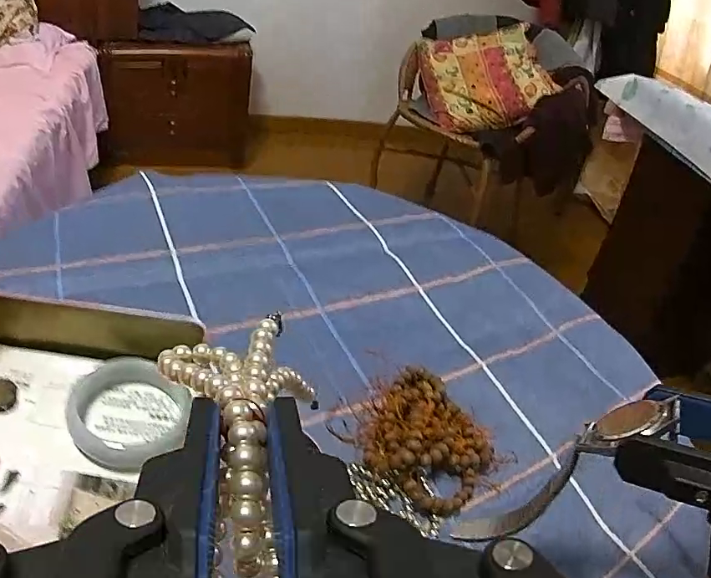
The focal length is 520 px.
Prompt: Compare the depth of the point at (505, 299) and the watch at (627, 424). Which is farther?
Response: The point at (505, 299).

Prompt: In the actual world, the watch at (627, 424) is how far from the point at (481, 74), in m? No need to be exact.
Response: About 1.48 m.

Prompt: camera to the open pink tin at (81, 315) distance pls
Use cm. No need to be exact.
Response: About 26 cm.

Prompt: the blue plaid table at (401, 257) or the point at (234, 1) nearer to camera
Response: The blue plaid table at (401, 257).

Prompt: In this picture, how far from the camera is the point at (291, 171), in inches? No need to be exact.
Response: About 74 in.

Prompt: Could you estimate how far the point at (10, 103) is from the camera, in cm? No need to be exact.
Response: About 97 cm.

